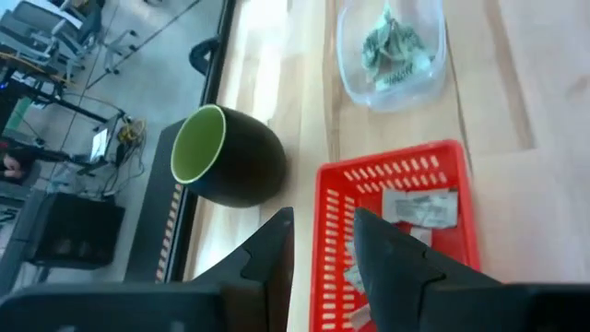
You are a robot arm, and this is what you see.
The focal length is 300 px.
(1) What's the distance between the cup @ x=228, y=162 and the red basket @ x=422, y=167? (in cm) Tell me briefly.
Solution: The actual distance between the cup @ x=228, y=162 and the red basket @ x=422, y=167 is close to 16.8 cm.
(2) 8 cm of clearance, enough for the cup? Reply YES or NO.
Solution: NO
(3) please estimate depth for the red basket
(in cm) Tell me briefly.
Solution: The red basket appears at a camera distance of 22.6 cm.
